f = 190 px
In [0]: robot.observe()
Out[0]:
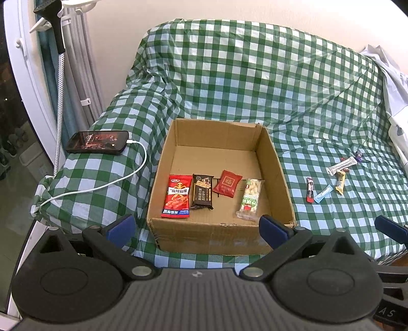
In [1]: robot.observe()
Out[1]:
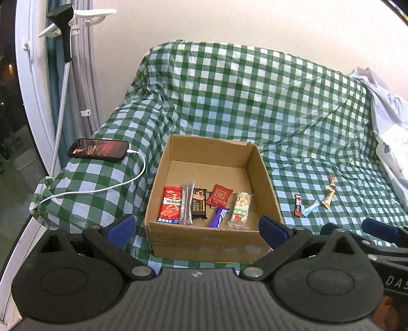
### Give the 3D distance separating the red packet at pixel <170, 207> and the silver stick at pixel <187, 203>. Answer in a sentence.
As the crow flies, the red packet at pixel <170, 207> to the silver stick at pixel <187, 203> is 4.4 cm.

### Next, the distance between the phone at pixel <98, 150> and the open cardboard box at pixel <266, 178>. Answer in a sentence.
The vector from the phone at pixel <98, 150> to the open cardboard box at pixel <266, 178> has a length of 43.2 cm.

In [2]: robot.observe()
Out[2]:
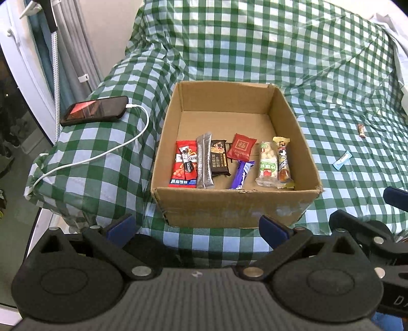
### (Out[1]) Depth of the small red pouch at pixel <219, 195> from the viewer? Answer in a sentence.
The camera sees the small red pouch at pixel <219, 195> at a depth of 52.5 cm.

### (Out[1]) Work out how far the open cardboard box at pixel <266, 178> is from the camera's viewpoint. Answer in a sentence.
The distance between the lens and the open cardboard box at pixel <266, 178> is 47.4 cm.

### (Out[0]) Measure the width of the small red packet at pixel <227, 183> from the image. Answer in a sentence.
The width of the small red packet at pixel <227, 183> is 5.0 cm.

